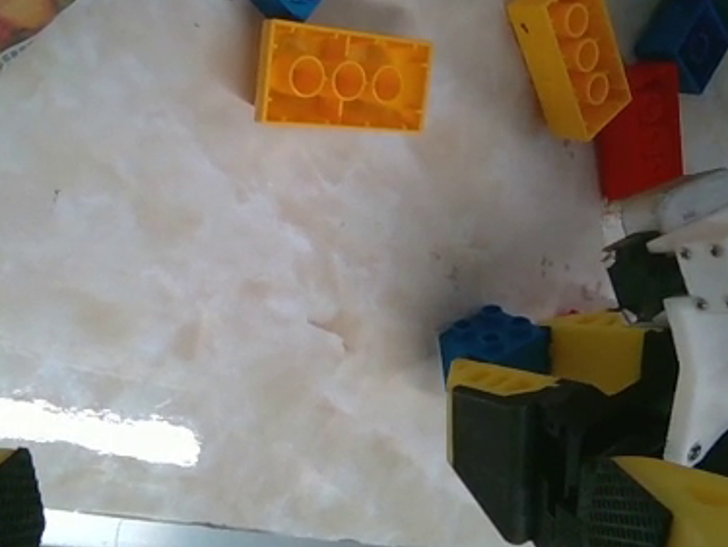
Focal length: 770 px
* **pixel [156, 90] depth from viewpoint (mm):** 228
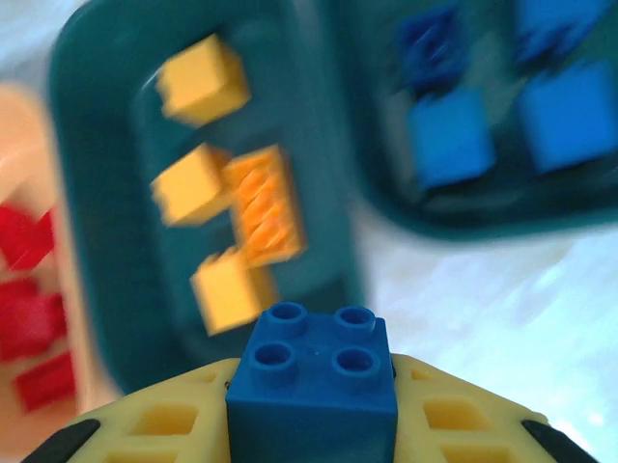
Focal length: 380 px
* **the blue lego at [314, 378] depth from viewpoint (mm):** 75
